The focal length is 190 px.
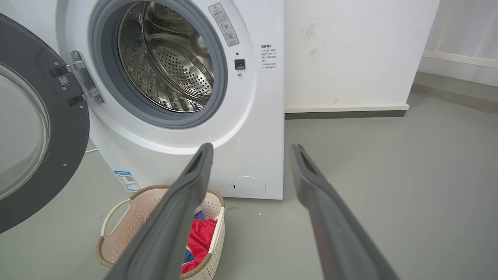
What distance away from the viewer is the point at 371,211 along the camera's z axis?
625 millimetres

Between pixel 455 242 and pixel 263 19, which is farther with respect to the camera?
pixel 455 242

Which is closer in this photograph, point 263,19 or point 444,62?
point 263,19

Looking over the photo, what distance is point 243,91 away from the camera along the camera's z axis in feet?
1.522

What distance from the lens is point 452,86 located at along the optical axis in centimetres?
119.7

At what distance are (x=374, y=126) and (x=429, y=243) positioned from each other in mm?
632

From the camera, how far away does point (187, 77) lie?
34.08 inches

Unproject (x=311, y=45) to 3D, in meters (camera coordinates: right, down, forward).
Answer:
(0.307, -0.441, 0.915)

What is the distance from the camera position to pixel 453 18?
106.8 cm

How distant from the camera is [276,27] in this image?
36.1cm

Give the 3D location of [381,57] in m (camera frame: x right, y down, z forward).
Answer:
(0.644, -0.386, 0.905)

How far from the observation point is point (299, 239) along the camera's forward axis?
1.899 feet

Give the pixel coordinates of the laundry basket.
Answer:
(132,230)

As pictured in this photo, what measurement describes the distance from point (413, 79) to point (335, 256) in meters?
1.238

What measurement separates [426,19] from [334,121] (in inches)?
23.33

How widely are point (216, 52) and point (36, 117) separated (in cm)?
42.4

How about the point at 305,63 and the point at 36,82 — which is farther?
the point at 305,63

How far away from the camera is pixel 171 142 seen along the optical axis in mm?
587
